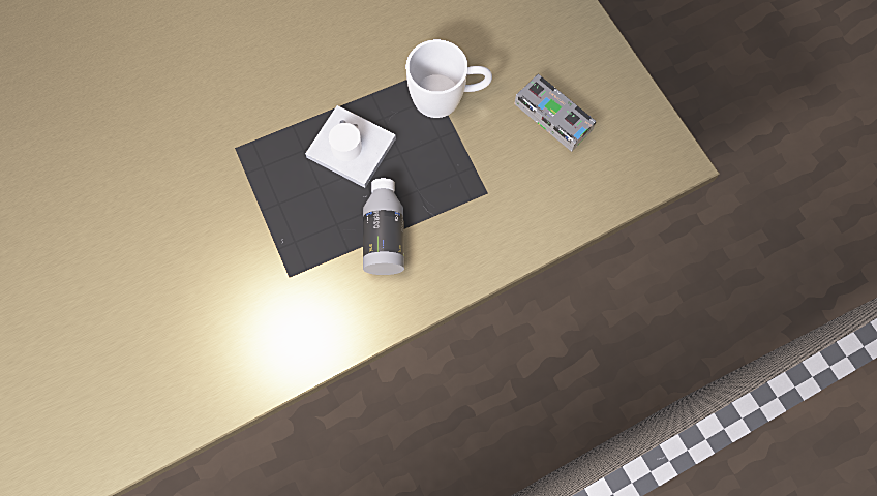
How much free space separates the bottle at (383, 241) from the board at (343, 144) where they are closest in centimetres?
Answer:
1.4
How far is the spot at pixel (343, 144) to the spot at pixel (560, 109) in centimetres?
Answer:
29.6
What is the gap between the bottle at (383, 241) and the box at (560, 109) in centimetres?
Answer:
20.9
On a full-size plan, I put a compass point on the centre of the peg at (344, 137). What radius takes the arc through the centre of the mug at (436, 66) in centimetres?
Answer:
14.8
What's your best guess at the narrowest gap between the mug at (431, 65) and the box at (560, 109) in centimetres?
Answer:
3.9
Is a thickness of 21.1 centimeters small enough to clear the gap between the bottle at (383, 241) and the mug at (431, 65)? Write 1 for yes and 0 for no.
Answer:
0
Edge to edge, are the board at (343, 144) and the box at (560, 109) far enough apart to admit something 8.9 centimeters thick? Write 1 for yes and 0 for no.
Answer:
1
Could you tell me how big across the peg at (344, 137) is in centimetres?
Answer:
4.1
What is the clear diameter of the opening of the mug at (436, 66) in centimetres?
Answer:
7.3
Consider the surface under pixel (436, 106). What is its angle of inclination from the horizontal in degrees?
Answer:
85
